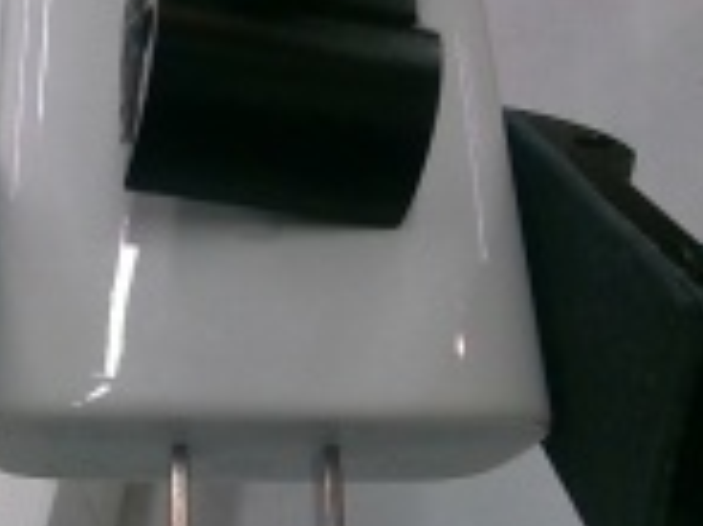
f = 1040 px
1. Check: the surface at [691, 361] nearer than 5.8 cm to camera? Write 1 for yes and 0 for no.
0
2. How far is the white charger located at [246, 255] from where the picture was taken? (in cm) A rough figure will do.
9 cm
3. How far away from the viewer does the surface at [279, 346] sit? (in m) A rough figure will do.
0.09 m
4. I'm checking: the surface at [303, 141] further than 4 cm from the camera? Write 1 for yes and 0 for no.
1
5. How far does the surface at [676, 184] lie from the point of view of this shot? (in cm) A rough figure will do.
24 cm
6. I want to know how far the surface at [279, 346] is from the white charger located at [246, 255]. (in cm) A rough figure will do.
1 cm
